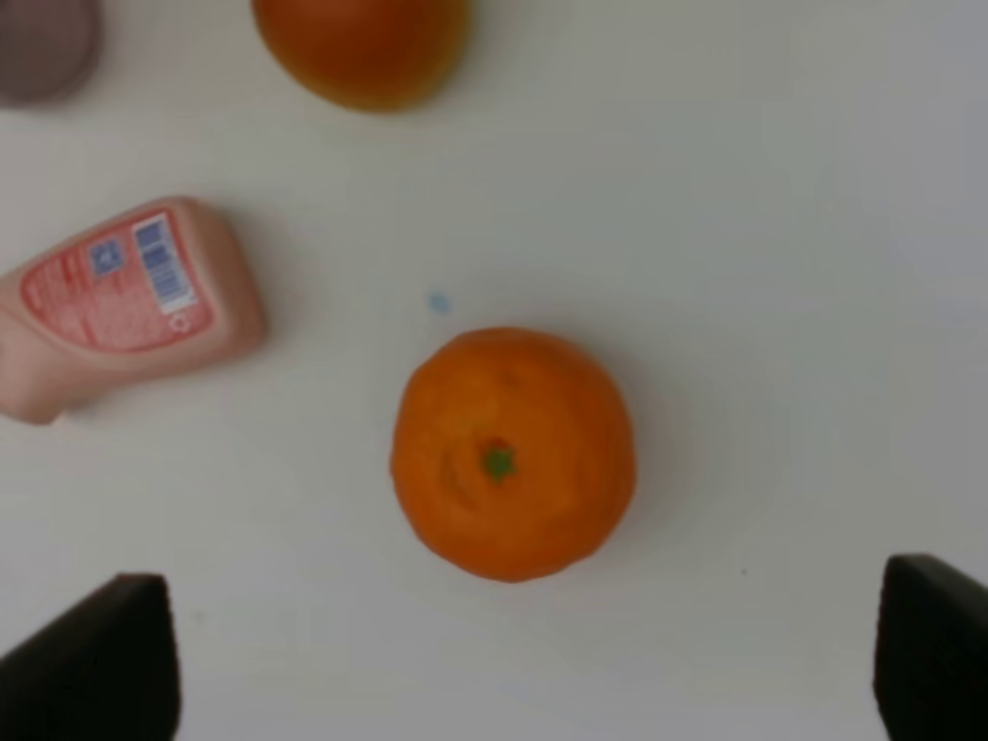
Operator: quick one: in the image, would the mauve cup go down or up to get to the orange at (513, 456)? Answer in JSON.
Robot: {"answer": "down"}
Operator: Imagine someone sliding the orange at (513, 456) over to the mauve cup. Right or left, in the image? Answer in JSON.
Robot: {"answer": "left"}
